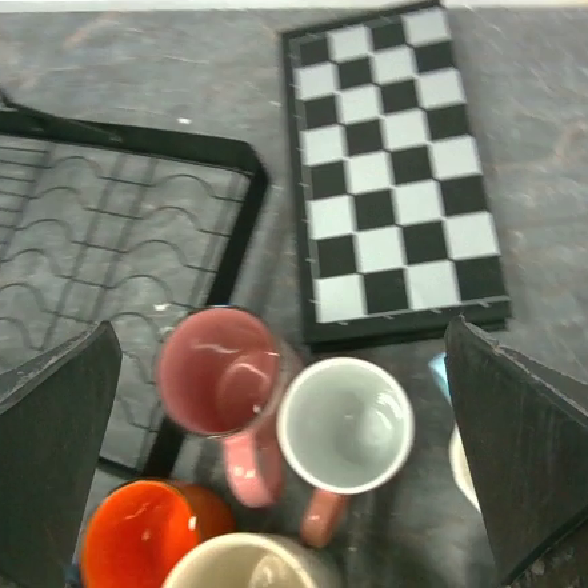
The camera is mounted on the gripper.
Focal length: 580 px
Operator: If you guide a person sharing the camera's view toward the black-and-white checkerboard located at (396,238) by clock directions, with 12 straight ahead, is it closer to 9 o'clock or 3 o'clock?
Robot: 3 o'clock
Operator: Which direction, left or right, would the pink cup located at (228,367) travel in this view if relocated to the gripper's other side?
Robot: right
Operator: Which vertical rule-of-thirds line is the black-and-white checkerboard located at (396,238) farther from: right or left?
Robot: left
